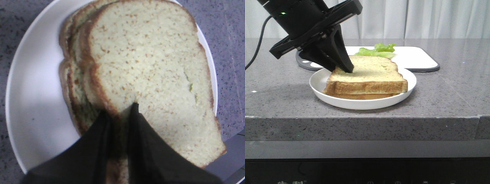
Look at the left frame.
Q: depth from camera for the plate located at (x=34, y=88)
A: 12.6 centimeters
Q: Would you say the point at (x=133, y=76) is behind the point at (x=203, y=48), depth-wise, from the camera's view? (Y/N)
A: N
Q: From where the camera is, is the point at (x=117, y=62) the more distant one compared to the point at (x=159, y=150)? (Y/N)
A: Y
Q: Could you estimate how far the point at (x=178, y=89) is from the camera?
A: 13.2 centimeters
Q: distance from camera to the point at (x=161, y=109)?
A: 12.7 centimeters
